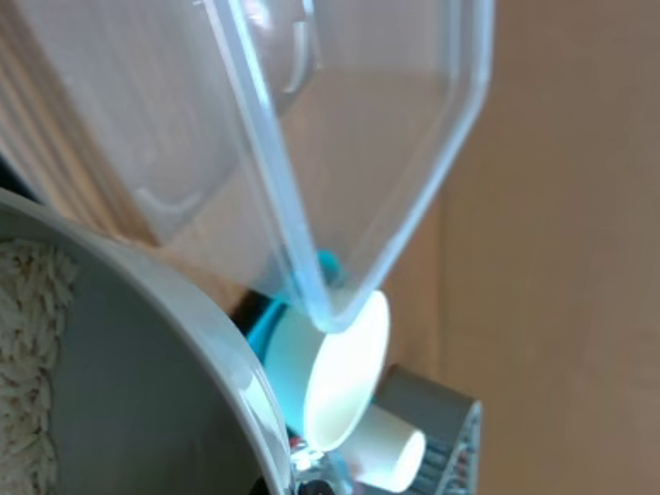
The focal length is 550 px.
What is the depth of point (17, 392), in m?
0.11
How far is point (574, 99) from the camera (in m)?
0.47
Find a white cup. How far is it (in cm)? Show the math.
Position in the image: (382, 450)
Endpoints: (366, 484), (399, 419)
Apparent size = √((399 − 366)² + (484 − 419)²) = 73 px
Actual size ≈ 6.2 cm
Distance from the camera = focal length × actual size ÷ apparent size = 550 × 6.2 ÷ 73 = 46.7 cm
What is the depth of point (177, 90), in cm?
24.5
